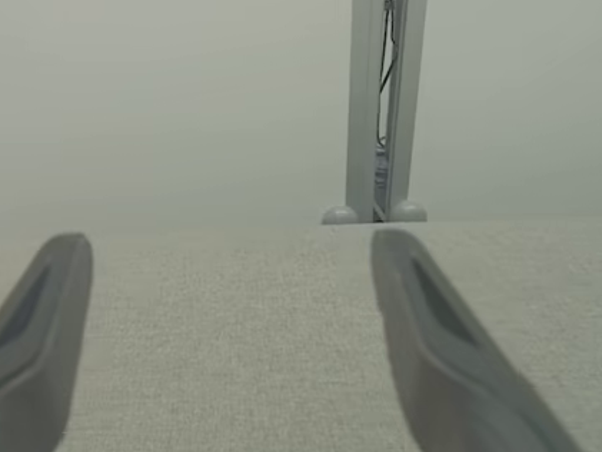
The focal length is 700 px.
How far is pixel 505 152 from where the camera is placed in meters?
0.775

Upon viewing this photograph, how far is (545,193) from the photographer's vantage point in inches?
31.46

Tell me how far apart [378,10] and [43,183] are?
1.304ft

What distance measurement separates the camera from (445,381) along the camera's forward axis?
80 mm

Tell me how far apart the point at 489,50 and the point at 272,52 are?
0.219 metres

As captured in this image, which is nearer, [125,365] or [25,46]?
[125,365]

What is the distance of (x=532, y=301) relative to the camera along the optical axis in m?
0.391

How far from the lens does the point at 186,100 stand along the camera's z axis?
2.341ft

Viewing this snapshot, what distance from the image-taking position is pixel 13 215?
76.6cm

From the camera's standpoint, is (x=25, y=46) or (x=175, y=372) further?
(x=25, y=46)

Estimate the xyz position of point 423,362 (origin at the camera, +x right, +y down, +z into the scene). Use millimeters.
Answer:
(14, 16, 83)

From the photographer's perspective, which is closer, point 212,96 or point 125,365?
point 125,365

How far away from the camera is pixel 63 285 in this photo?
0.290 feet

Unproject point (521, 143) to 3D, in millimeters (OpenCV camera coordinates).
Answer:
(234, -88, 770)

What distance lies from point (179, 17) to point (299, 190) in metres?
0.225

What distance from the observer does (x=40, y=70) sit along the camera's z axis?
0.689 metres

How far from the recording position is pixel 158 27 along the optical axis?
677mm

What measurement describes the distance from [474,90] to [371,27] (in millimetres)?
130

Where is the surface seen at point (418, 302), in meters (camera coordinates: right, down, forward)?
(0.015, 0.010, 0.091)

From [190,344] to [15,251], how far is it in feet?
0.582
